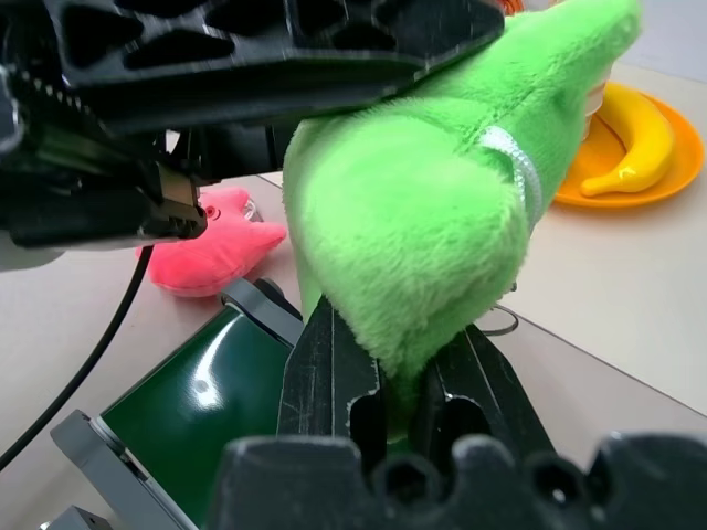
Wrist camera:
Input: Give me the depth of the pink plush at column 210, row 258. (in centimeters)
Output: about 29.0 cm
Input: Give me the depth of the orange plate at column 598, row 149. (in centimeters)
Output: about 39.8 cm
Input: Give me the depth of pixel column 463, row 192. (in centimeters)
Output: about 6.1 cm
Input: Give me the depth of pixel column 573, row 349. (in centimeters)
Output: about 28.1 cm
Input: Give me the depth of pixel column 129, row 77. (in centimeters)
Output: about 6.7 cm
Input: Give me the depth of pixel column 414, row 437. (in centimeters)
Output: about 7.1 cm
